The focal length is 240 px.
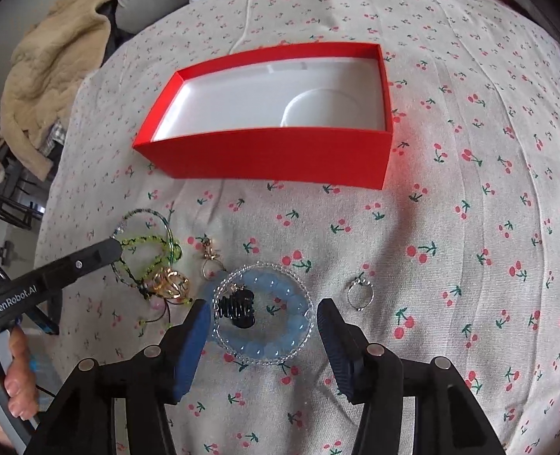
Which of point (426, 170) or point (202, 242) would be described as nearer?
point (426, 170)

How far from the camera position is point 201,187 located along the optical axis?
0.190 m

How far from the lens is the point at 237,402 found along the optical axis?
11.8 centimetres

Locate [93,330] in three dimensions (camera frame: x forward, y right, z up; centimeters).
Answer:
(17.1, -18.9, -10.2)

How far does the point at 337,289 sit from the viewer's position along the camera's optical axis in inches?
5.25

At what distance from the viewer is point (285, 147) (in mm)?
128

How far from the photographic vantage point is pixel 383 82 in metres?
0.111

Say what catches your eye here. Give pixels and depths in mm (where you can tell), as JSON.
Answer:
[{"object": "bedspread", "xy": [466, 253], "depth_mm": 111}, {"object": "box", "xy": [272, 163], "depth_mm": 149}, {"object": "gold rings", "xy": [171, 284]}]

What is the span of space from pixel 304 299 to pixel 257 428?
0.292 feet

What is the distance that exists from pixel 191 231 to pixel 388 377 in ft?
0.533

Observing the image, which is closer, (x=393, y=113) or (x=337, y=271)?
(x=337, y=271)

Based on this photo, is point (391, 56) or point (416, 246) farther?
point (391, 56)

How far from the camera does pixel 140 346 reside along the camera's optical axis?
0.150 meters

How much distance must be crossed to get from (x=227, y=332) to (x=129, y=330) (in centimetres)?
9.6

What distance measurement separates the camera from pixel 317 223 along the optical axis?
0.488ft

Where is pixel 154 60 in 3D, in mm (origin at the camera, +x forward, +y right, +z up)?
(312, -219, 310)

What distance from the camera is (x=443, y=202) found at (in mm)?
125
